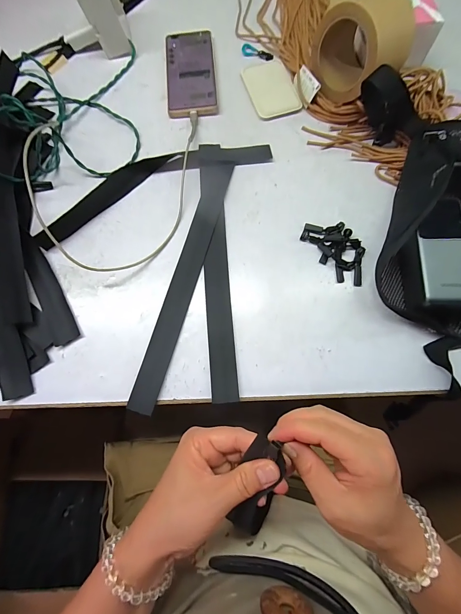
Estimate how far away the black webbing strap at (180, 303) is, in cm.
37.6
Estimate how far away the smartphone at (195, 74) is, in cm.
46.4
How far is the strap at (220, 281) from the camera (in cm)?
38.3
